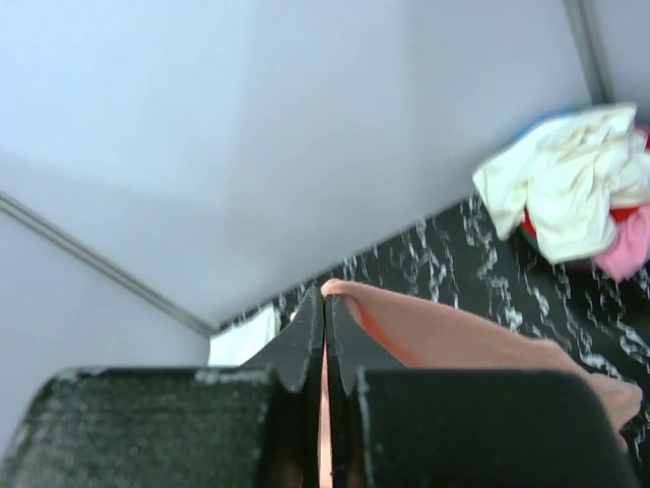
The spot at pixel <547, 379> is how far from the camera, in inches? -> About 1.3 in.
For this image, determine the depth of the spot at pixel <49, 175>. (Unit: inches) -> It's roughly 34.6 in from the lens.
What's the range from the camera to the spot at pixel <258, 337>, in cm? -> Its depth is about 107.0 cm.
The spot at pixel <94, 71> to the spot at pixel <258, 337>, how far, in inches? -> roughly 27.7 in
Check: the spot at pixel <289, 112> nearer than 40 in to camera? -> Yes
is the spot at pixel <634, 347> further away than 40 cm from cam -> Yes
